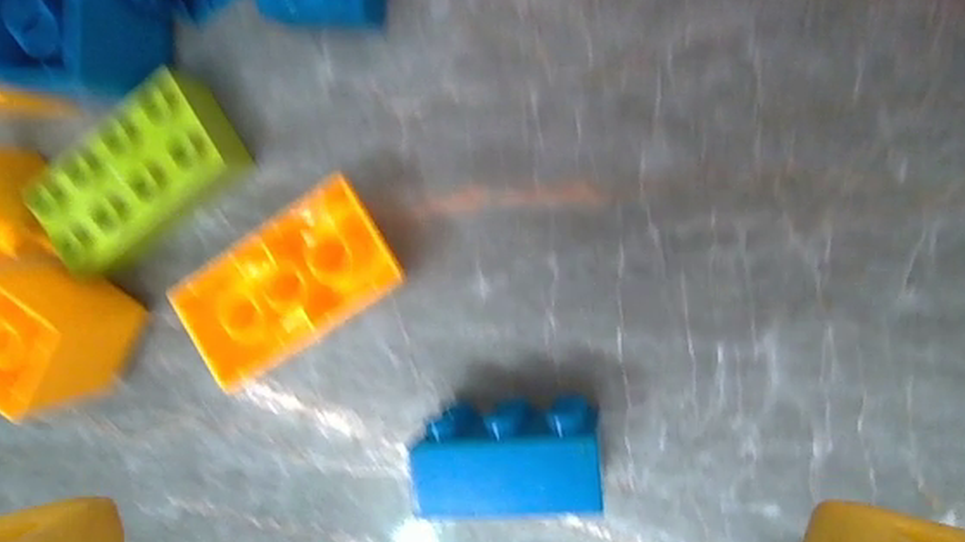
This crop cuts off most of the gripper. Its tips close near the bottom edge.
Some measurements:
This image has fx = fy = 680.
Which do the jaws come closer to, the blue lego at 515,461 or the orange-yellow lego at 315,266?
blue lego
In gripper-forward terms, how far away is the blue brick at 63,30 from the tips in m? Number only.
0.121
wrist camera vertical offset from the tool axis to the blue brick at 63,30
(Unit: m)
up 0.054
Does aligning the hand with the blue brick at 63,30 involve moving right?
No
